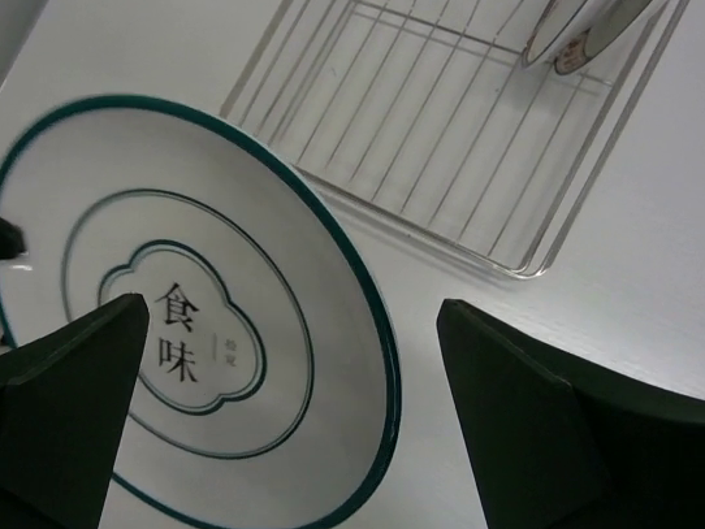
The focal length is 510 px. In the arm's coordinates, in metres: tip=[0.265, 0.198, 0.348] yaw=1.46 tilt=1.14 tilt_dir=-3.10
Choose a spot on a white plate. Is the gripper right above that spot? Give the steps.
White plate: at (260, 430)
Spot straight below the gripper: (294, 311)
Offset right in the picture ≈ -0.022 m
Offset up in the picture ≈ -0.038 m
Picture right, in the arm's axes = (cos(yaw), sin(yaw)) = (cos(1.46), sin(1.46)) = (0.111, 0.994)
Picture up, in the arm's axes = (-sin(yaw), cos(yaw)) = (-0.994, 0.111)
Move = offset right × picture right + offset up × picture up = -0.022 × (0.111, 0.994) + (-0.038) × (-0.994, 0.111) = (0.035, -0.026) m
Goal = tip + move = (0.265, 0.198) + (0.035, -0.026) = (0.300, 0.172) m
Distance to move = √(0.035² + (-0.026)²) = 0.044 m
Lined up (within 0.02 m)? 0.044 ≥ 0.02, so no
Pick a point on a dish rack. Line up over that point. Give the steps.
Dish rack: at (385, 82)
Spot straight below the gripper: (294, 311)
Offset right in the picture ≈ -0.010 m, after correcting for the viewing angle (in raw pixels, the point is right of the landing spot)
Offset up in the picture ≈ 0.279 m
Picture right, in the arm's axes = (cos(yaw), sin(yaw)) = (cos(1.46), sin(1.46)) = (0.111, 0.994)
Picture up, in the arm's axes = (-sin(yaw), cos(yaw)) = (-0.994, 0.111)
Move = offset right × picture right + offset up × picture up = -0.010 × (0.111, 0.994) + 0.279 × (-0.994, 0.111) = (-0.278, 0.021) m
Goal = tip + move = (0.265, 0.198) + (-0.278, 0.021) = (-0.013, 0.219) m
Distance to move = √((-0.278)² + 0.021²) = 0.279 m
Lined up already (within 0.02 m)? 0.279 ≥ 0.02, so no
